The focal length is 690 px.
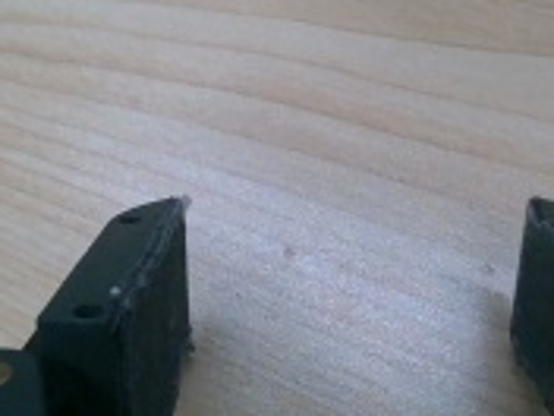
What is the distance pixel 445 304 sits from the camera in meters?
0.110

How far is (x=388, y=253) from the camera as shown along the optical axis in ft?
0.380

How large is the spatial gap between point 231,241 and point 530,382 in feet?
0.177

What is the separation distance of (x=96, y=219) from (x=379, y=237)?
50 mm

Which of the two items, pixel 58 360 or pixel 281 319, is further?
pixel 281 319

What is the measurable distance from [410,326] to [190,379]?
3.6 cm

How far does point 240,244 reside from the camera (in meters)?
0.119

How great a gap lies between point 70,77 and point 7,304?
50mm

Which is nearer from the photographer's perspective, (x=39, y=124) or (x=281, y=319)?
(x=281, y=319)

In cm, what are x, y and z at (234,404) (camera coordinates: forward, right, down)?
(10.4, -0.6, 3.0)

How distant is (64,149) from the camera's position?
132mm

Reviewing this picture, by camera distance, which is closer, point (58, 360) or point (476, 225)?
point (58, 360)

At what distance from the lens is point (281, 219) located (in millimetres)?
121

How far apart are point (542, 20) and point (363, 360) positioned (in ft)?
0.273

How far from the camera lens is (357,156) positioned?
0.127 metres

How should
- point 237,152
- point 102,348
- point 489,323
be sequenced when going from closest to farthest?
point 102,348 < point 489,323 < point 237,152

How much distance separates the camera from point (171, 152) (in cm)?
13.0

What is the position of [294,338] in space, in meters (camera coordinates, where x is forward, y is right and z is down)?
(0.109, 0.003, 0.021)

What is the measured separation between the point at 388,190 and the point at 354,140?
13mm

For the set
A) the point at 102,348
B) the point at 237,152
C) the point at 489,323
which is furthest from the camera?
the point at 237,152

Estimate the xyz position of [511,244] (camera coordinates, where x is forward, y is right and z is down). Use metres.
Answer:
(0.115, 0.040, 0.006)

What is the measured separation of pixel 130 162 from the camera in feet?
0.425

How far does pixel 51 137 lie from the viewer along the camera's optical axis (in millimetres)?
134
